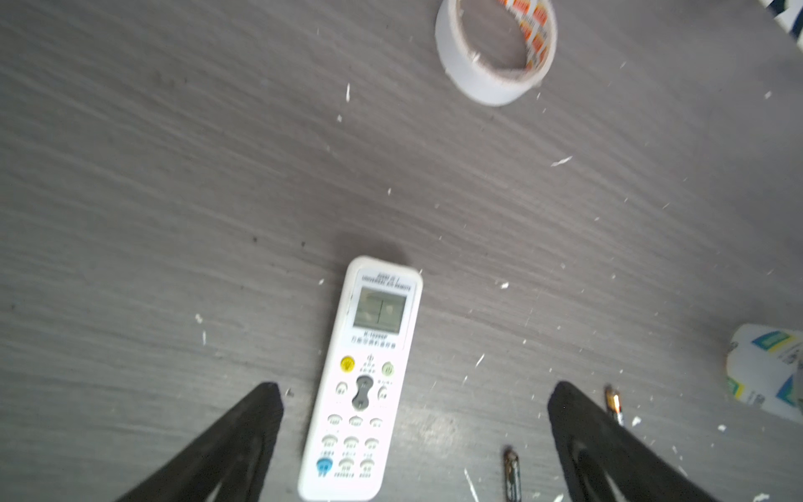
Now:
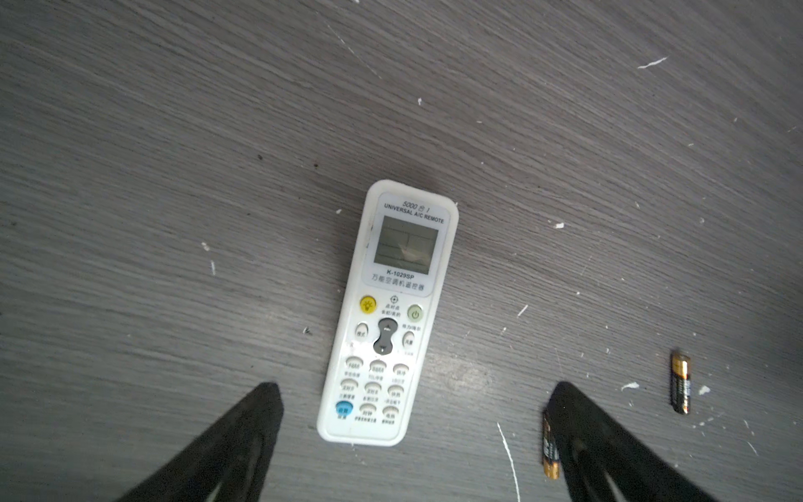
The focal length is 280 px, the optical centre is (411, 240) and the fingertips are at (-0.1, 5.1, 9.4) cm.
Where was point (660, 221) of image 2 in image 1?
[582, 278]
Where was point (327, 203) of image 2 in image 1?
[311, 275]
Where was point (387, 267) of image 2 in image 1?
[364, 330]
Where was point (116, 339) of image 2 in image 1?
[97, 415]
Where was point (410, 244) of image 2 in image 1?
[384, 309]
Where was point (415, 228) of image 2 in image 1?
[388, 295]
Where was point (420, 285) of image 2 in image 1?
[392, 343]
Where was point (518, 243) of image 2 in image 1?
[472, 302]
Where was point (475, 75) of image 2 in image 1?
[432, 172]
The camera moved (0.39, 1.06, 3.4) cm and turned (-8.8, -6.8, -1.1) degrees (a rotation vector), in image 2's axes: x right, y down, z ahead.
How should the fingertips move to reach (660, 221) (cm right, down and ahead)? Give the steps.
Same point in image 1: (582, 278)
Lens distortion: small
With the camera's turn undone = (582, 278) rotated by (8.8, 6.8, 1.1) degrees = (629, 240)
Shift in x = 629 - 660 = -31 px
Pixels from centre = 629 - 411 = 218 px
Depth = (focal length × move right - pixels from centre × move ahead) / shift = (280 × 0.39 - 218 × 3.4) / (-31) = (109.2 - 741.2) / (-31) = -632 / (-31) = 20.4 cm
Right of the camera = (x - centre x) × depth / focal length = (660 - 411) × 20.4 / 280 = 18.1 cm
Down from the camera = (y - centre y) × depth / focal length = (221 - 240) × 20.4 / 280 = -1.4 cm
Offset = (right, down, depth) - fingertips = (18.1, -1.4, 20.4) - (-0.1, 5.1, 9.4) = (18.2, -6.5, 11.0) cm
Between the fingers? no
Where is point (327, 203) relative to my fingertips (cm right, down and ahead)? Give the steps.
Same point in image 1: (311, 275)
Lens distortion: small, but non-square pixels can throw off triangulation
Depth ≈ 15.4 cm
Right of the camera = (x - centre x) × depth / focal length = (327 - 411) × 15.4 / 280 = -4.6 cm
Down from the camera = (y - centre y) × depth / focal length = (203 - 240) × 15.4 / 280 = -2.0 cm
Offset = (right, down, depth) - fingertips = (-4.6, -2.0, 15.4) - (-0.1, 5.1, 9.4) = (-4.5, -7.1, 6.0) cm
Between the fingers? no
